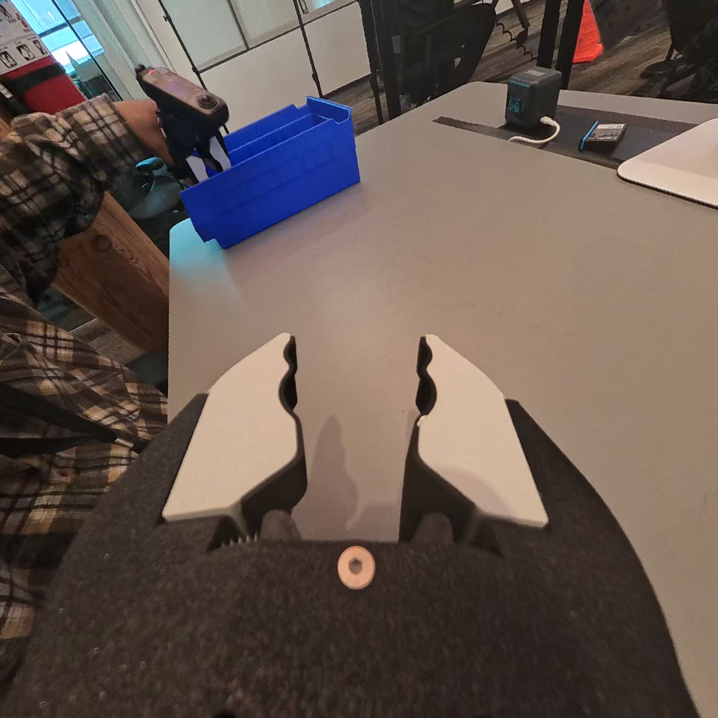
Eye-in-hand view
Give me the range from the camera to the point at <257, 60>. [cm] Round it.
About 373 cm from the camera.
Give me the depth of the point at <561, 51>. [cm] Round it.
The camera is 179 cm from the point at <561, 51>.
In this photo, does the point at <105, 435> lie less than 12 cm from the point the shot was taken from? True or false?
false
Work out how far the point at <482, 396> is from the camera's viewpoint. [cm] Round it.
9 cm from the camera.
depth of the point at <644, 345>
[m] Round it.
I'd say 0.22 m.
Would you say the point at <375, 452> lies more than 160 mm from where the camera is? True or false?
true
